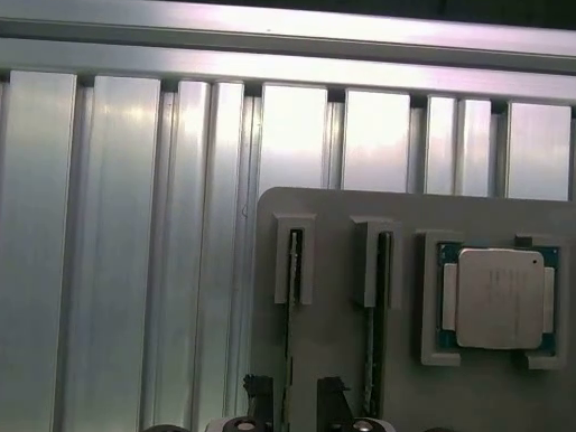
Depth reading at the point at column 63, row 216 in inches? Answer: 7.9in
is the point at column 157, row 200 further away than 4in from cam
True or false? Answer: True
What's the distance from my viewpoint to the point at column 575, row 371 in inches? Answer: 8.0in
Next, the distance between the long thin ram stick near column 294, row 270 and the point at column 575, row 371. Answer in inches. Answer: 5.6in
For this image, determine the depth of the square silver CPU chip near column 498, row 299. Answer in inches. Answer: 7.5in
What's the as-the-crow-flies distance from the square silver CPU chip near column 498, row 299 to the ribbed aluminium table near column 83, row 288 in inches? Answer: 7.3in
If you measured straight from the flat grey plastic holder tray near column 476, row 422 to the point at column 174, row 409 with a ruler, what would you get in inches? Answer: 5.5in
Say how far the point at column 63, row 216 is from the point at column 157, row 200. Answer in inches. Answer: 1.7in
